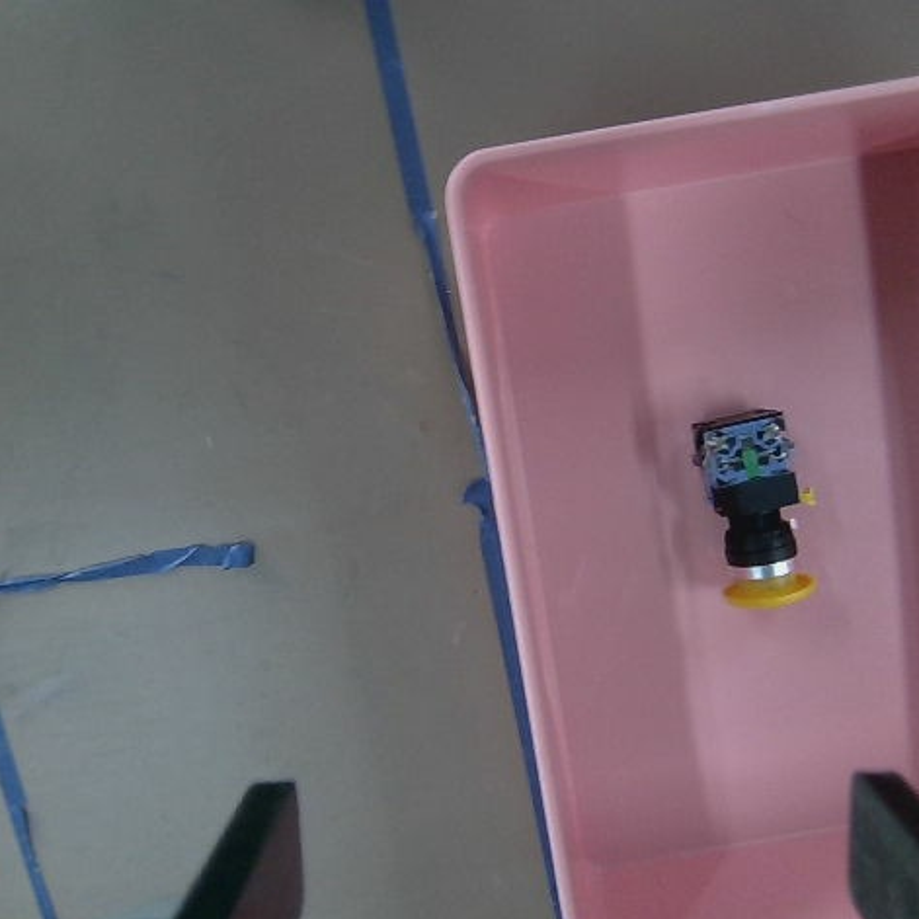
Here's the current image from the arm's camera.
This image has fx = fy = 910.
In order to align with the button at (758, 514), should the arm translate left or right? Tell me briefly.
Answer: right
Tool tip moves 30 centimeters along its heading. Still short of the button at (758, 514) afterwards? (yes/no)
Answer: no
